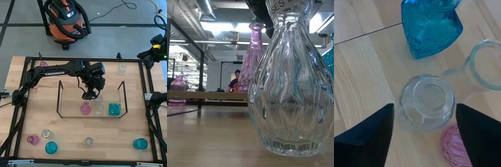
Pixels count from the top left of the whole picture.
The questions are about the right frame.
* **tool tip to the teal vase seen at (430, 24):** 119 millimeters.
